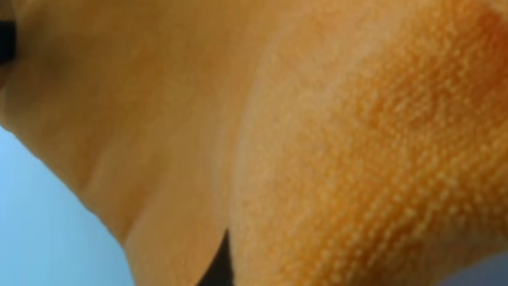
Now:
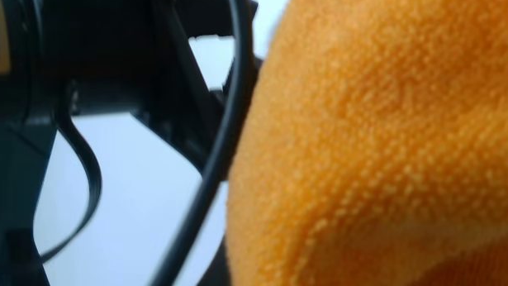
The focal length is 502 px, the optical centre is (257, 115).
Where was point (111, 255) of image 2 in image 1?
out of view
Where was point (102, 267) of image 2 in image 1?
out of view
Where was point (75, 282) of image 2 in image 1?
out of view
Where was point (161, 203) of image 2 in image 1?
out of view
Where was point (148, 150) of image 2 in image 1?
out of view
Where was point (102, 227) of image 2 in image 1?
out of view
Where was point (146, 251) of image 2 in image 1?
out of view
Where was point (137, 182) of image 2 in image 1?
out of view
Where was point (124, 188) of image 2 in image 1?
out of view
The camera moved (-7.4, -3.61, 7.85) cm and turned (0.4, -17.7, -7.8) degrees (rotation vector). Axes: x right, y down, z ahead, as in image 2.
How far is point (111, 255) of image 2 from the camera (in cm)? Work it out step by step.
Same point in image 1: out of view, so can't triangulate
Depth by eye ≈ 40.7 cm
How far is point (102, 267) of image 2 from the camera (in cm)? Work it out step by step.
Same point in image 1: out of view, so can't triangulate
Depth by eye ≈ 41.8 cm
